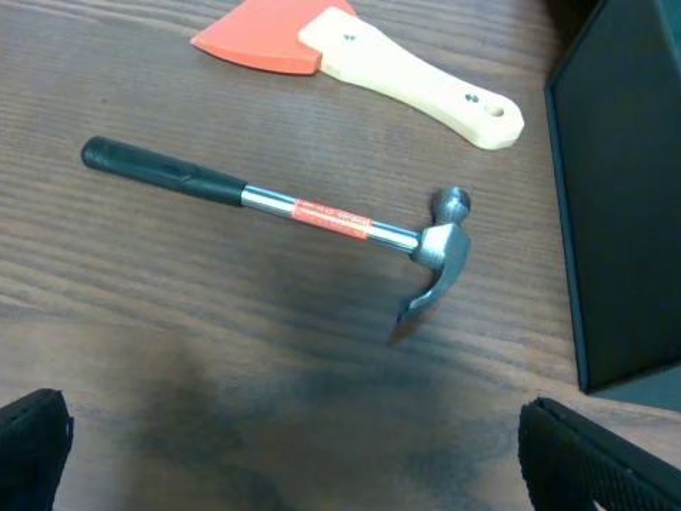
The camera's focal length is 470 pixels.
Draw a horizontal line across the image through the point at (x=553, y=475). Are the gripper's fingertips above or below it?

above

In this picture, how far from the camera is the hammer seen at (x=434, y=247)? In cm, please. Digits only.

19.5

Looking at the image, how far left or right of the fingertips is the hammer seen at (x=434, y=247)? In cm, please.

5.8 right

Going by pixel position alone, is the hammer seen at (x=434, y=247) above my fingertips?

yes

